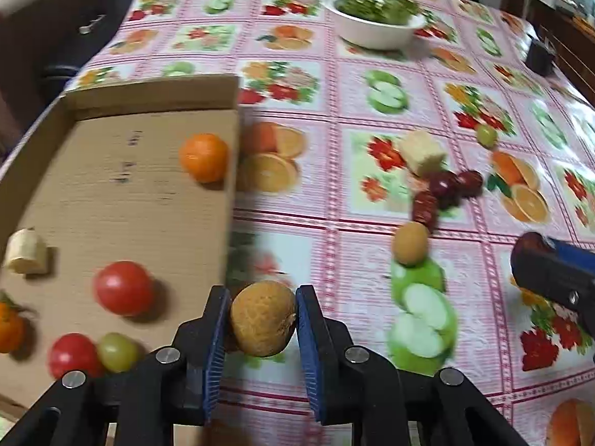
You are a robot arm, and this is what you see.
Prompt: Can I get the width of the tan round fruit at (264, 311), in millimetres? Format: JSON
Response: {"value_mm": 24}

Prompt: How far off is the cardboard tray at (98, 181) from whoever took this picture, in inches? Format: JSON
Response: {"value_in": 9.7}

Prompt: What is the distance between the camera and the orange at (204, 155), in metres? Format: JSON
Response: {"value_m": 0.219}

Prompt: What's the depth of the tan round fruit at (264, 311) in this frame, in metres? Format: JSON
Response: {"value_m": 0.108}

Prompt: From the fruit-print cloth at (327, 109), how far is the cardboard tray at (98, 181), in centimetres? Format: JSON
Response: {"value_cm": 22.4}

